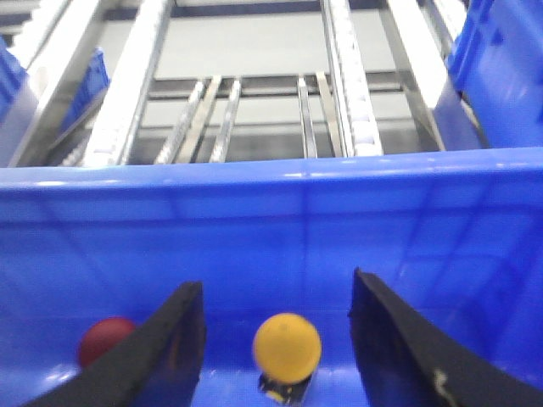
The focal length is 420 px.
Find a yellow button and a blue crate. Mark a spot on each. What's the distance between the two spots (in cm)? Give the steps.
Yellow button: at (287, 348), depth ≈ 23.7 cm
Blue crate: at (100, 242), depth ≈ 25.0 cm
Offset across the image ≈ 12.5 cm
Depth offset = 25.0 − 23.7 = 1.3 cm
Straight-line distance = √(offset across the image² + depth offset²) = √(12.5² + 1.3²) = 12.6 cm
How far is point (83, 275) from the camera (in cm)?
28.3
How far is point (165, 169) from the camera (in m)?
0.215
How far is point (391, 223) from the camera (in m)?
0.238
